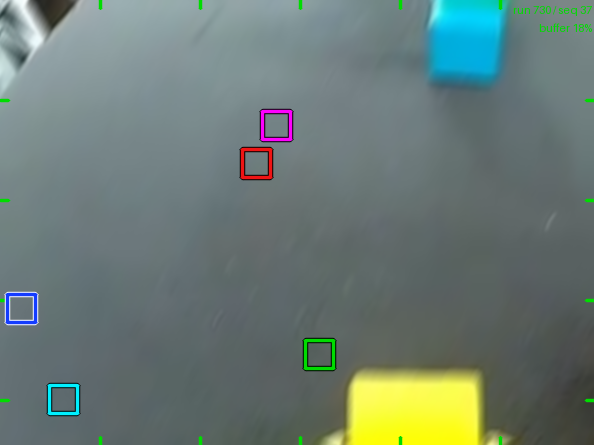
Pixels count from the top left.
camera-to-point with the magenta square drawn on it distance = 0.204 m
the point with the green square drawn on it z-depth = 0.144 m
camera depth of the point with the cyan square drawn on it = 0.157 m
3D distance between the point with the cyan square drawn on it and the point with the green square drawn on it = 0.104 m
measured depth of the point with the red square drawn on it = 0.194 m
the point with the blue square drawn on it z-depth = 0.187 m
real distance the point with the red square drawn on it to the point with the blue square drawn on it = 0.127 m
